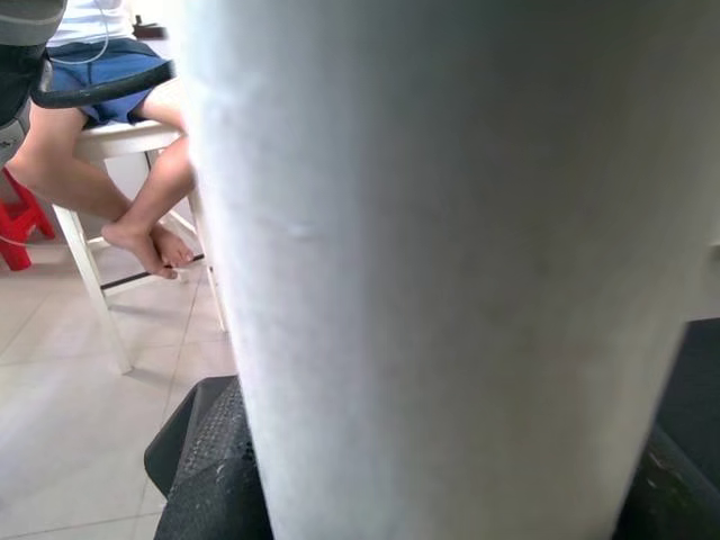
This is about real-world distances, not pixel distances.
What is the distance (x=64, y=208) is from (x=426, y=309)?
1135mm

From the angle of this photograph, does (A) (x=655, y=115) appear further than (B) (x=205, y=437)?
No

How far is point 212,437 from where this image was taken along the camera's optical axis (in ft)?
0.22

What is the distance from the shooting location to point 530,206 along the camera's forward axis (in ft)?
0.15

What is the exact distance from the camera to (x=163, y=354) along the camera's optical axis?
1231 mm

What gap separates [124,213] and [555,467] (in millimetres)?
1153

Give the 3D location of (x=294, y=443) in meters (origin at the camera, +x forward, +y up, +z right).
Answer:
(0.062, -0.024, -0.009)

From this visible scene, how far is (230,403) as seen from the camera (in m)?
0.07

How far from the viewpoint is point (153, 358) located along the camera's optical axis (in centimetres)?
121.8

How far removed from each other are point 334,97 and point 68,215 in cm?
119.0

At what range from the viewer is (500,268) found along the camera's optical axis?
47 mm

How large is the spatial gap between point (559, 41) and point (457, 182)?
1.5cm

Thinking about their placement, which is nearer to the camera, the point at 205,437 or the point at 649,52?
the point at 649,52

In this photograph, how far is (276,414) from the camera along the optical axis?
62mm

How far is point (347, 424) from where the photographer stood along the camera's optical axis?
0.188 feet

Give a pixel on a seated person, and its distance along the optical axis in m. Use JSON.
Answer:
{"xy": [106, 123], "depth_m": 0.985}

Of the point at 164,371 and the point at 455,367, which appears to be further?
the point at 164,371

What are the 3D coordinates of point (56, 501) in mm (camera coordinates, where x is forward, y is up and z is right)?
(881, -457, -586)
